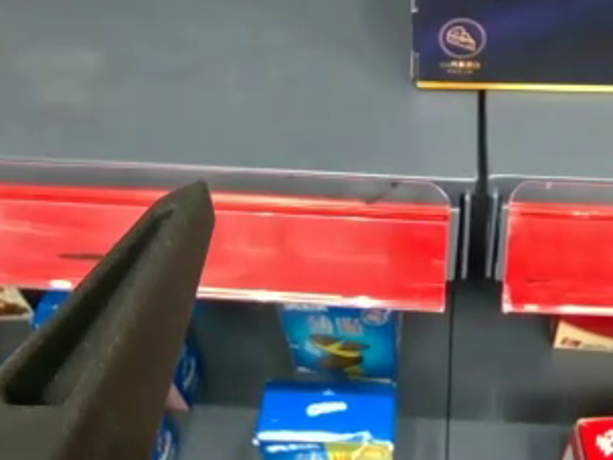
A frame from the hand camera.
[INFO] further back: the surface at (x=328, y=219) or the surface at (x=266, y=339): surface at (x=266, y=339)
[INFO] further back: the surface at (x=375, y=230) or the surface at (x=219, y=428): surface at (x=219, y=428)
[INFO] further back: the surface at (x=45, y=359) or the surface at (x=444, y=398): surface at (x=444, y=398)
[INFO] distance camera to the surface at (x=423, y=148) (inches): 9.4
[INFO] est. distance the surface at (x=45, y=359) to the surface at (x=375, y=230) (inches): 6.2
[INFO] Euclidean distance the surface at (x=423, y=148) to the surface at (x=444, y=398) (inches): 16.2
